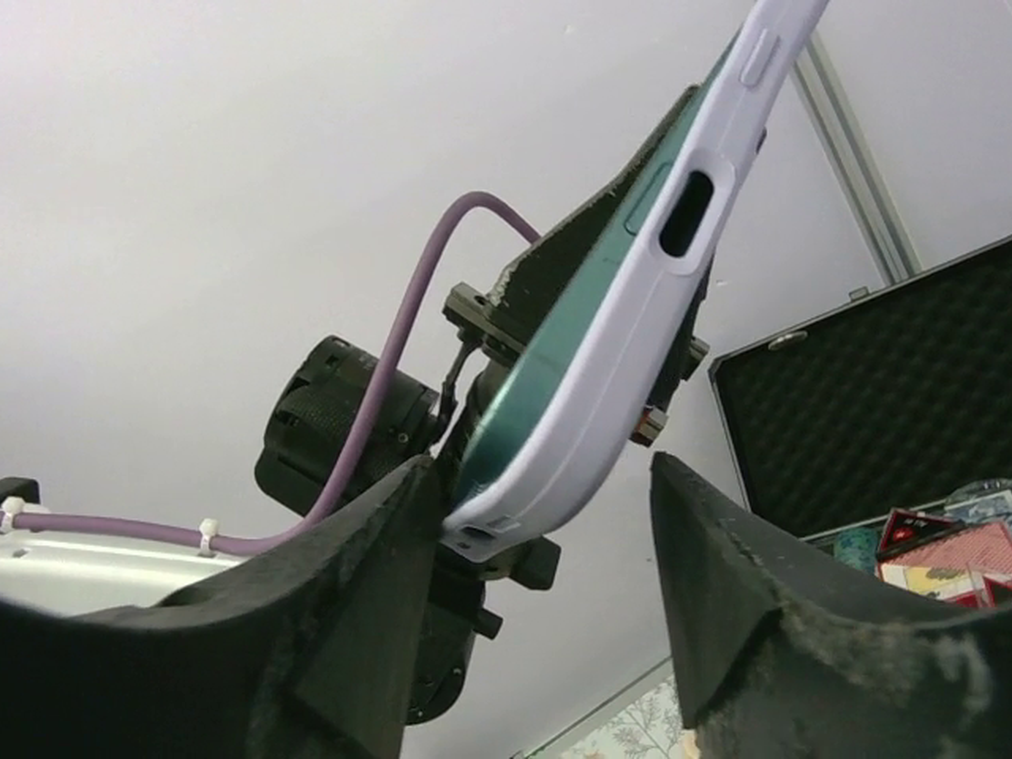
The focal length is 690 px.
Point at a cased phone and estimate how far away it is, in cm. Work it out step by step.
Pixel: (630, 301)
Edge pixels: (593, 244), (690, 307)
Size in the image = √((690 - 593)² + (307 - 244)²) = 116 px
Real size ≈ 1.8 cm
Depth = focal length · real size / size in the image = 690 · 1.8 / 116 = 10.7 cm
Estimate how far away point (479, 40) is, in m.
0.66
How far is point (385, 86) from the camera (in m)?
0.64
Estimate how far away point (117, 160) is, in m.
0.60
